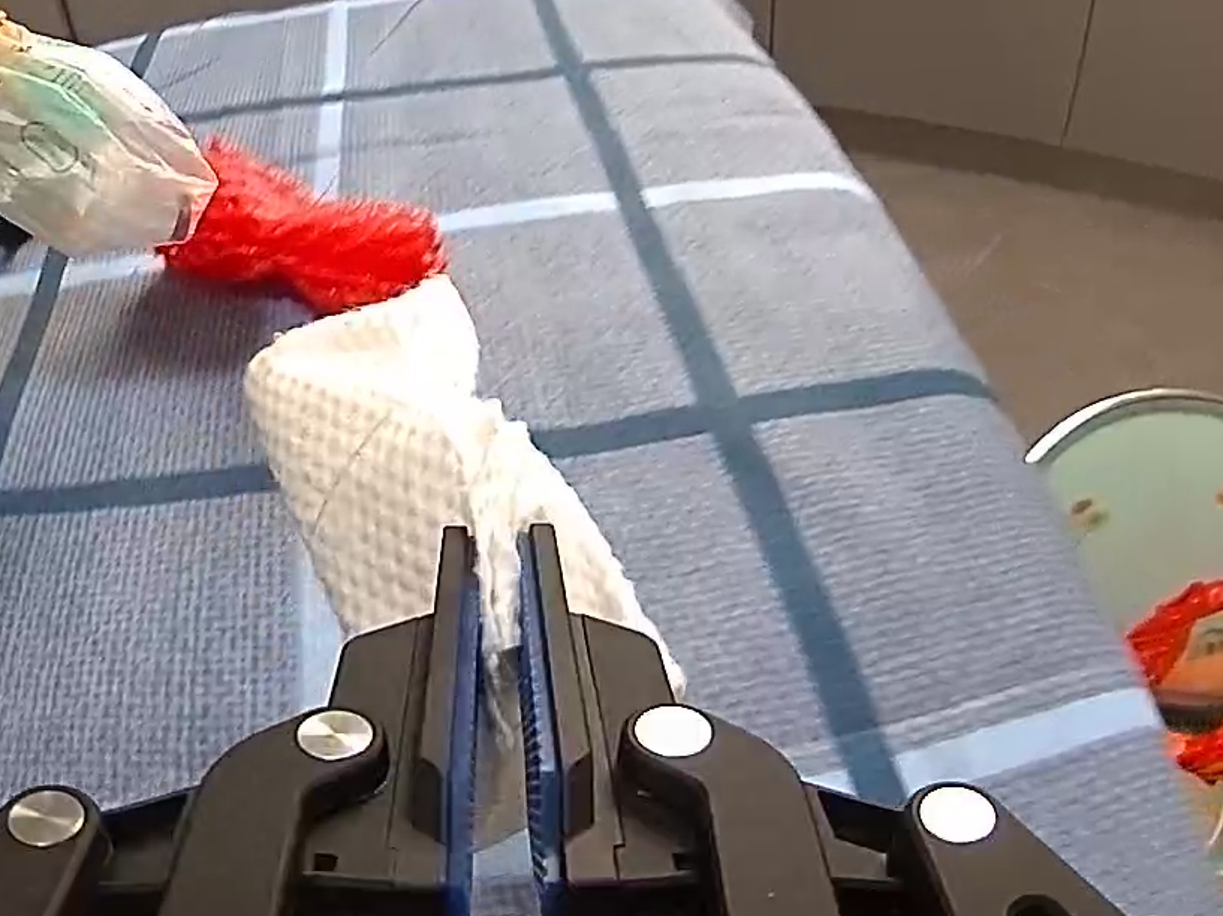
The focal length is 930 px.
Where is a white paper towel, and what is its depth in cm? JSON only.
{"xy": [386, 449], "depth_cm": 14.1}
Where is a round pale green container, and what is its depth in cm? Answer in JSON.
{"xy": [1142, 469], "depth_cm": 34.8}
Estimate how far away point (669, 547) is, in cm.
20.4
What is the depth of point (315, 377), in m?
0.155
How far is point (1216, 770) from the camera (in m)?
0.264
